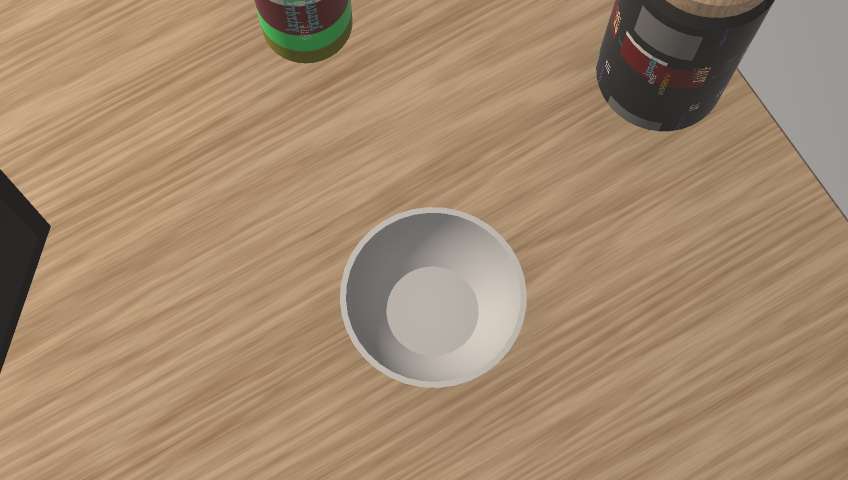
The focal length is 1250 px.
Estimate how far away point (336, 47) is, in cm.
68.7
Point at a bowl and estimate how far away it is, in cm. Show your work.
Position in the image: (433, 297)
Edges: (340, 297), (526, 297)
Apparent span = 526 - 340 = 186 px
Physical span ≈ 9.1 cm
Depth = focal length * physical span / apparent span = 1250 * 9.1 / 186 = 61.2 cm
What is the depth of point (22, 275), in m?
0.546
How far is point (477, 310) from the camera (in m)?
0.644
